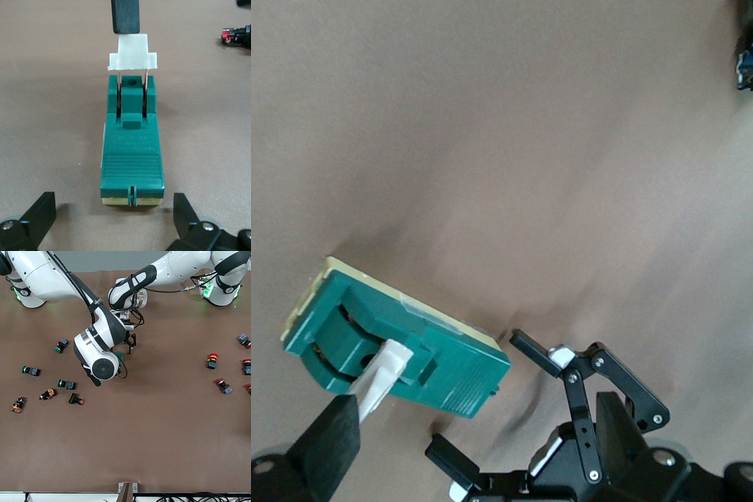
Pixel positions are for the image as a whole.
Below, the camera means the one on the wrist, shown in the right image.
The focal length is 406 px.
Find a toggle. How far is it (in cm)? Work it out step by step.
Location: (382, 381)
Opposite edges: (365, 370), (390, 390)
Size in the image = √((390 − 365)² + (390 − 370)²) = 32 px
True size ≈ 1.3 cm
Distance from the camera = focal length × true size / size in the image = 406 × 1.3 / 32 = 16.5 cm
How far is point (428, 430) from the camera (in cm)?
27.4
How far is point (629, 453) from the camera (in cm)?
11.2
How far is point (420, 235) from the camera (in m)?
0.222
